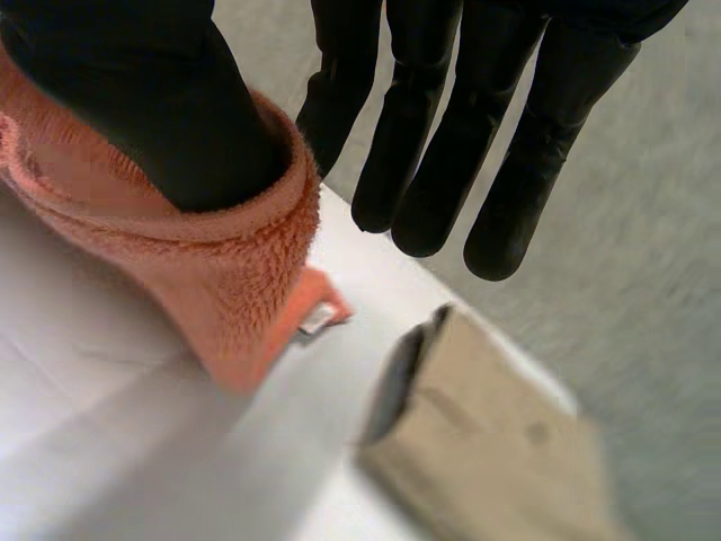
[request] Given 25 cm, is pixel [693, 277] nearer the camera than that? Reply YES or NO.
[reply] NO.
